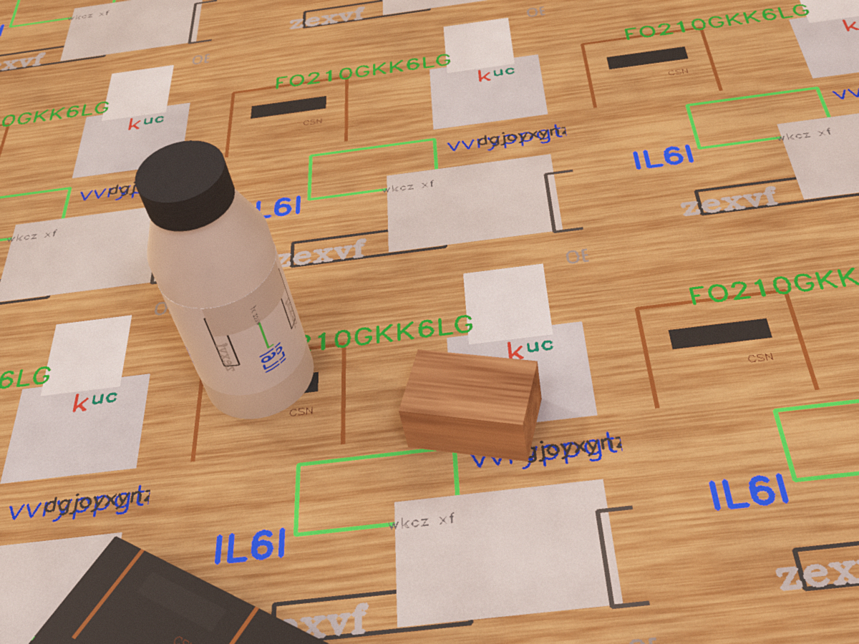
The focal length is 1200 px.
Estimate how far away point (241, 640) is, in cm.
37.4
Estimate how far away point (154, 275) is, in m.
0.412
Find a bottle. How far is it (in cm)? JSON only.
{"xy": [222, 282], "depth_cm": 40.4}
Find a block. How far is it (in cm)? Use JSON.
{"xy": [472, 404], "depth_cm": 42.1}
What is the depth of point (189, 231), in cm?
39.4
